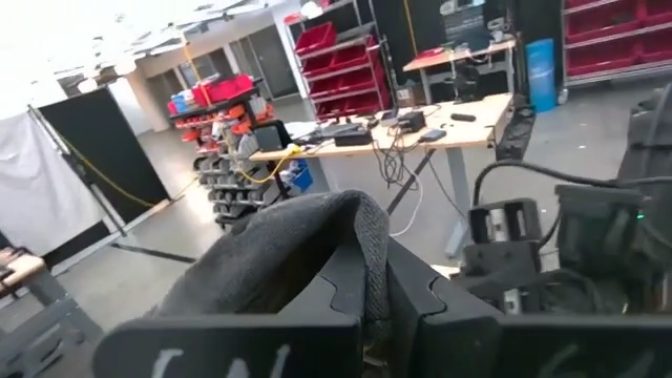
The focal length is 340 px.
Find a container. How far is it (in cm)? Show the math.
Position in the image: (540, 48)
Edges: (539, 40), (542, 110)
Span in the image = √((542 − 539)² + (110 − 40)²) = 70 px
Real span ≈ 77.6 cm
Depth = focal length × real span / span in the image = 340 × 77.6 / 70 = 376.9 cm
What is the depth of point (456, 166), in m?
2.282
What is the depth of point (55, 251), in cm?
381.1
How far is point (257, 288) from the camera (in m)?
0.100
